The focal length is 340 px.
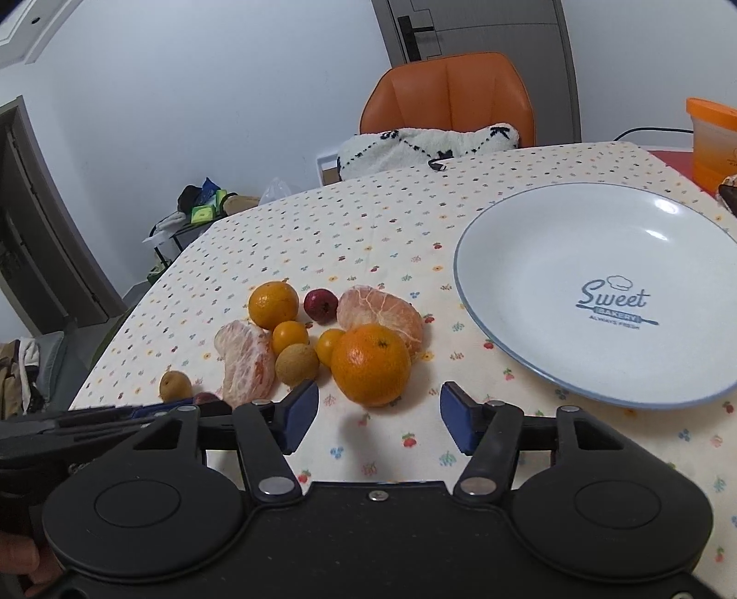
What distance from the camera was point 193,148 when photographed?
1615mm

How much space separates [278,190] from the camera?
1553 millimetres

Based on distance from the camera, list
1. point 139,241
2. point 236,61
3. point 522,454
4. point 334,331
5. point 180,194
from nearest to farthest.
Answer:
point 522,454
point 334,331
point 236,61
point 180,194
point 139,241

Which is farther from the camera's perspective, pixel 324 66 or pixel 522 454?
pixel 324 66

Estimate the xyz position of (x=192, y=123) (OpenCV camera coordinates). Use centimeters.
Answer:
(-104.1, -100.3, 152.0)

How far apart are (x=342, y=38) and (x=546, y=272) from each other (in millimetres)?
1618

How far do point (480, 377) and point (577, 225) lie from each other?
0.149 metres

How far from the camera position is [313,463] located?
161mm

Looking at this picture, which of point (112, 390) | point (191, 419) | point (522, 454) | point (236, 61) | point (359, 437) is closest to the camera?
point (191, 419)

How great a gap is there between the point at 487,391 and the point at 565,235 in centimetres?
14.1

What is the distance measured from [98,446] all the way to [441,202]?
13.91 inches

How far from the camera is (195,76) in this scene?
134.4 centimetres

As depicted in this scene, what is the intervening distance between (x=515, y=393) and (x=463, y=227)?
17.8 centimetres

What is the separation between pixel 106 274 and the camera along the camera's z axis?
2.109 metres

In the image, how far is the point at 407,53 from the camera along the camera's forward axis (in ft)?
4.166

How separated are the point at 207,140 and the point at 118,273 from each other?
58.24 inches

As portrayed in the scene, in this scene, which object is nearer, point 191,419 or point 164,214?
point 191,419

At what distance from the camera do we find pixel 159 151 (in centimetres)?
161.8

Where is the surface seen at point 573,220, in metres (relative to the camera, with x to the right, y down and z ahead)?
(0.150, -0.064, 0.229)

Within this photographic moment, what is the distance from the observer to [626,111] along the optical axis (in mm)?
910

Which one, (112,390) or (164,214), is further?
(164,214)

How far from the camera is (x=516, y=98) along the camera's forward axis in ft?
2.122

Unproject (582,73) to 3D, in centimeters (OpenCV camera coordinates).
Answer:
(94.1, -106.5, 110.9)
